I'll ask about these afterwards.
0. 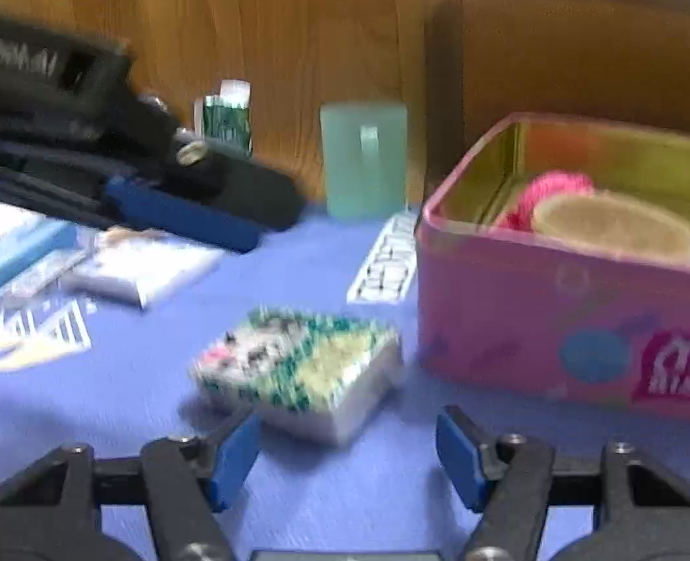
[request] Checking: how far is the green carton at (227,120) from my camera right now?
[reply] 40 cm
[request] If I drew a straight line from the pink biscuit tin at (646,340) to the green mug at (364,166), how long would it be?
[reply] 28 cm
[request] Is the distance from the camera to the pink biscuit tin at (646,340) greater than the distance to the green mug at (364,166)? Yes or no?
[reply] No
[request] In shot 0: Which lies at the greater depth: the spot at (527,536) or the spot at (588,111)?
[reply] The spot at (588,111)
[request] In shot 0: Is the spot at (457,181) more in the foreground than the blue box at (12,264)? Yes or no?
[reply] Yes
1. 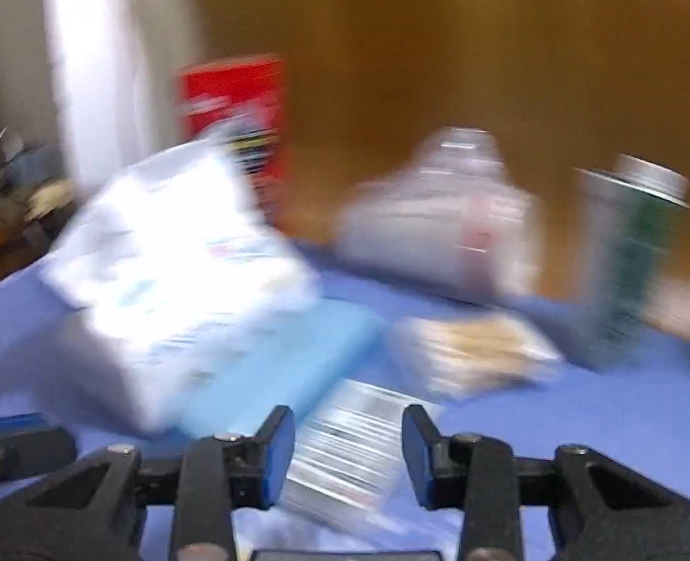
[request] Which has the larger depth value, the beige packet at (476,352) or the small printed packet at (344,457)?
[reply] The beige packet
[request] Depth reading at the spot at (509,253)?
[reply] 34 cm
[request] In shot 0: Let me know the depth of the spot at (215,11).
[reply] 48 cm
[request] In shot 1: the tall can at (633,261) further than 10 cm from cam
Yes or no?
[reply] Yes
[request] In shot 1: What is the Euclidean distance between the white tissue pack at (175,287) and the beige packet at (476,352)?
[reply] 17 cm
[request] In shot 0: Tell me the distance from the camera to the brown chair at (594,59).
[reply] 37 cm
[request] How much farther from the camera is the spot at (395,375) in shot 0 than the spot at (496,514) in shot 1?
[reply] 13 cm
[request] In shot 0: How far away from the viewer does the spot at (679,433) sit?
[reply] 15 cm
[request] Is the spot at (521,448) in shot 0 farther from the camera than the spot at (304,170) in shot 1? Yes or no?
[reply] No
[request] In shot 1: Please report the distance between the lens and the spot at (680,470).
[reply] 19 cm
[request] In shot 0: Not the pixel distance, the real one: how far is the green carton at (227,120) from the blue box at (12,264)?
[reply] 22 cm
